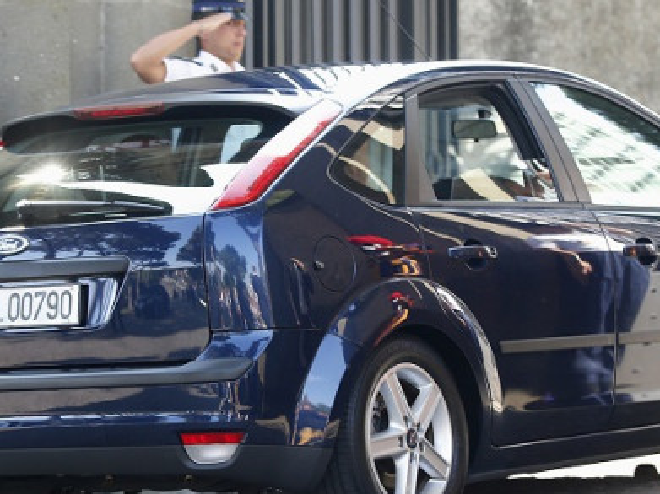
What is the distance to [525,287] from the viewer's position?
31.3 feet

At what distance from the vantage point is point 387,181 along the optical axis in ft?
30.0

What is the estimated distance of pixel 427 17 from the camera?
1555 cm

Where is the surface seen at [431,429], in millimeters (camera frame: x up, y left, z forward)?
(-519, -289, 9065)

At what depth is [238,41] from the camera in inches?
509

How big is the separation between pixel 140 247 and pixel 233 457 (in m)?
0.63

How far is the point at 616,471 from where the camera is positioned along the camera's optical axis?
1232 cm

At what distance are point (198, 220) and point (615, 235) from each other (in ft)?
6.94

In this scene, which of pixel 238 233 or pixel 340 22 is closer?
pixel 238 233

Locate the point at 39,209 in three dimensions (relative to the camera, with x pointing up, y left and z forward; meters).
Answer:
(0.10, 0.81, 8.84)

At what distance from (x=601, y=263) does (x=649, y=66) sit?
37.8ft

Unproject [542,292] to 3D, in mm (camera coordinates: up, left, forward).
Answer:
(-138, -644, 9637)

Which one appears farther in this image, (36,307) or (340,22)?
(340,22)

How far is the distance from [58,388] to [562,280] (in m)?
1.93

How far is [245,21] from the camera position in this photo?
43.3 ft

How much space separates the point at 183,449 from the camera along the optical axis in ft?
27.5

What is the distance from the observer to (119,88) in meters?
13.1

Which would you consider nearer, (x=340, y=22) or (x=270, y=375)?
(x=270, y=375)

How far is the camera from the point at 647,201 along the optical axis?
10.6 m

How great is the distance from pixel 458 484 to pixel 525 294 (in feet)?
2.40

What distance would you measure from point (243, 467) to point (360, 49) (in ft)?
21.3
